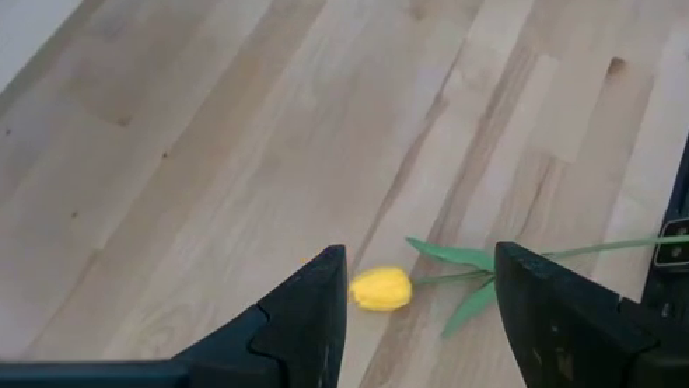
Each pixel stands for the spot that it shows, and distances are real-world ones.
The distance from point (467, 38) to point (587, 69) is twelve centimetres.
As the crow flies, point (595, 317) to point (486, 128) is thirty-seven centimetres.
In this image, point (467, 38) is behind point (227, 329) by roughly thirty-seven centimetres.
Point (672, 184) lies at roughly forty centimetres from the camera.
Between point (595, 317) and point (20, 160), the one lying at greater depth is point (20, 160).
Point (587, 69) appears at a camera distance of forty-three centimetres.
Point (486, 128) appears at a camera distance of forty-one centimetres.
